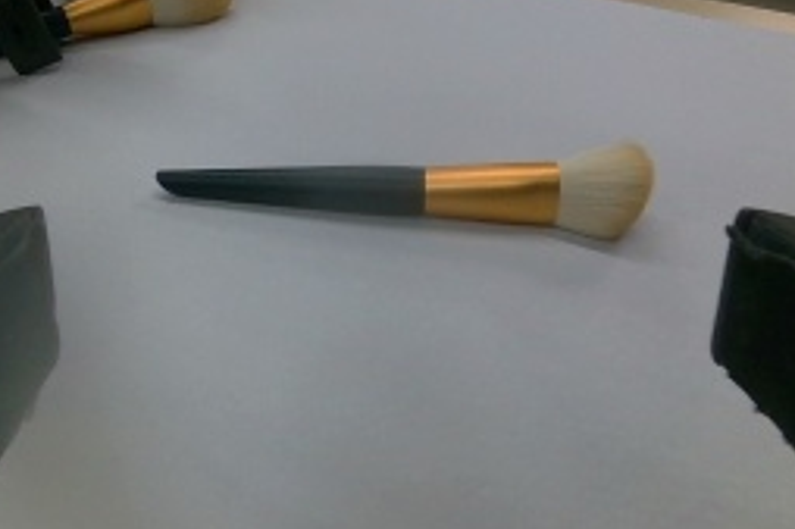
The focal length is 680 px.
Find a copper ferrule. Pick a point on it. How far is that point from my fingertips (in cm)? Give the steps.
Where the fingertips would meet: at (374, 223), depth ≈ 11.2 cm
Copper ferrule: at (508, 192), depth ≈ 23.5 cm
Forward = object depth - fingertip depth = 23.5 - 11.2 = 12.3 cm
Right of the fingertips ≈ 5.6 cm
Down from the fingertips ≈ -0.4 cm
Distance = √(forward² + right² + down²) = √(12.3² + 5.6² + (-0.4)²) = 13.5 cm
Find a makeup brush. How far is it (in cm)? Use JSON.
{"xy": [583, 192], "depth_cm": 22.8}
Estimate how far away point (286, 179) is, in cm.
24.7
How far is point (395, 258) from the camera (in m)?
0.228
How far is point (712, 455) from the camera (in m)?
0.168
